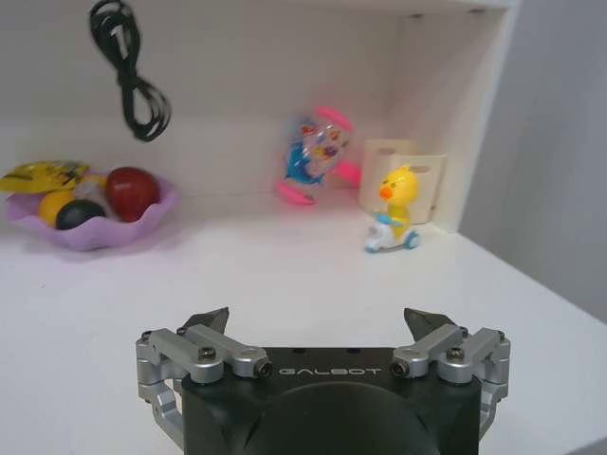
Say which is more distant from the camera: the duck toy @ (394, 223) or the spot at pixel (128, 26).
duck toy @ (394, 223)
